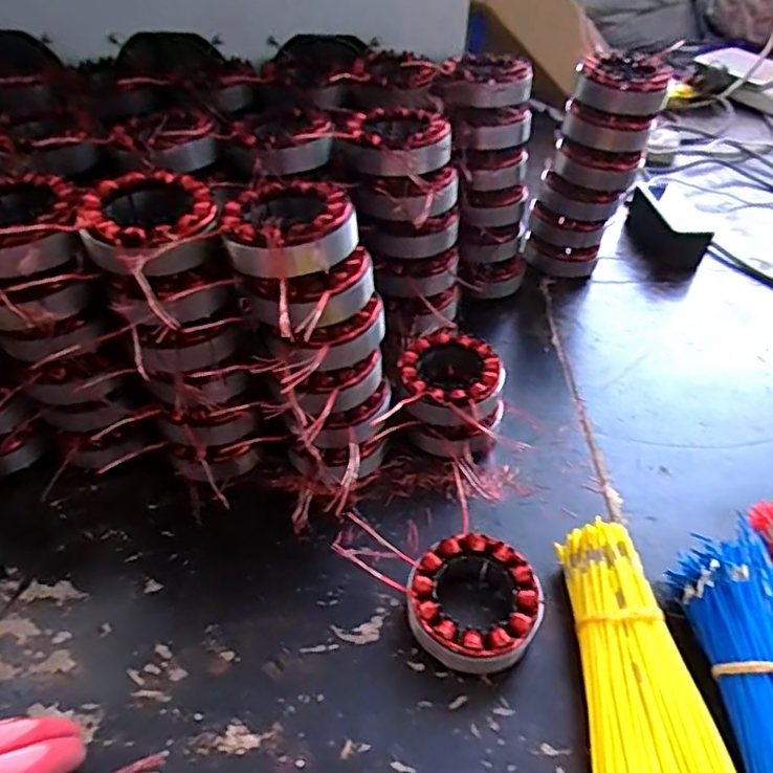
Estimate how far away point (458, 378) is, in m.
0.509
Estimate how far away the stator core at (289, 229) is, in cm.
40.4
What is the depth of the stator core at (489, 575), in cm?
42.1
